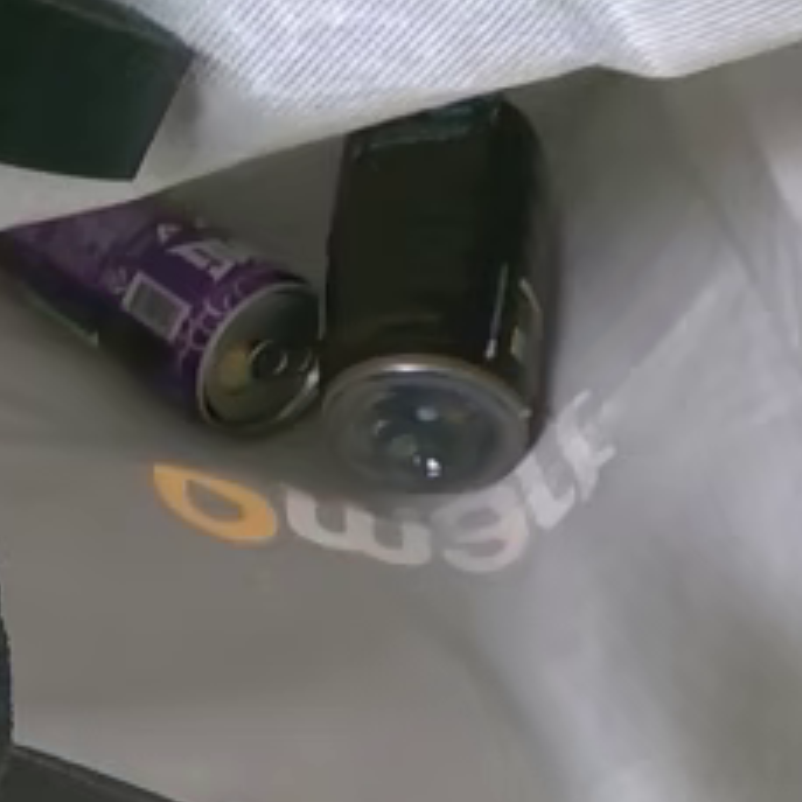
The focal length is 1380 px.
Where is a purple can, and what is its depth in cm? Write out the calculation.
Location: (180, 302)
Edges: (120, 359), (208, 228)
Size in the image = sqrt((208 - 120)**2 + (359 - 228)**2) = 158 px
Actual size ~ 4.8 cm
Distance = focal length * actual size / size in the image = 1380 * 4.8 / 158 = 41.9 cm
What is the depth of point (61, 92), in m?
0.183
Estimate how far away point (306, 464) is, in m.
0.420
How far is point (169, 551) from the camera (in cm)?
34.5
